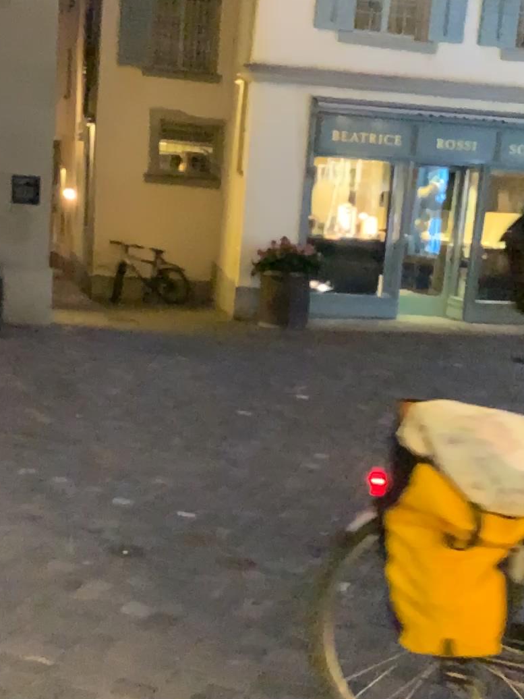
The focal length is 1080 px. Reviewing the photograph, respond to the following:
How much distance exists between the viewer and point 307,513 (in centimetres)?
464

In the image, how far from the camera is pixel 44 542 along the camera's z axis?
13.1ft

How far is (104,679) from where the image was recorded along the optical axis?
2945 mm

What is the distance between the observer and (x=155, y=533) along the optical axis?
4.22 m

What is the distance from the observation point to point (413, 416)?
2.24 m

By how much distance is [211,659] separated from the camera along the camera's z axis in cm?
313

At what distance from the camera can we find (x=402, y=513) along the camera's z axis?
2306 millimetres

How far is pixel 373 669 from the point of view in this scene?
2836mm
